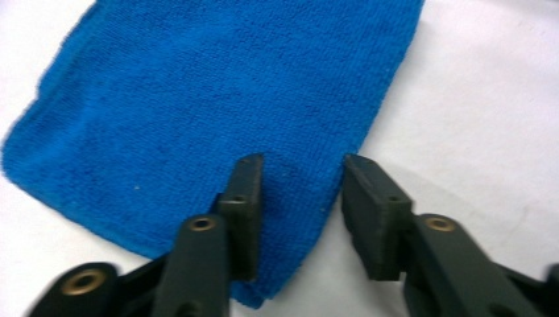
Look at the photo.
Input: Camera-to-surface at (236, 36) range?
Output: ~0.128 meters
Input: Please tell me the depth of the surface at (195, 192) as seen from the camera.
Output: ~0.100 meters
Input: What's the camera depth reading for the surface at (315, 71)?
Output: ~0.113 meters
